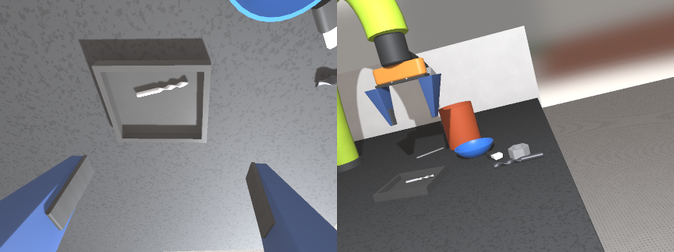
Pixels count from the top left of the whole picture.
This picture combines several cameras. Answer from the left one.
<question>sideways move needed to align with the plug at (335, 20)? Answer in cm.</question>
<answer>Right: 12.8 cm.</answer>
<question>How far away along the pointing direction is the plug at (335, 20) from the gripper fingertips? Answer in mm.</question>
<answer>110 mm.</answer>
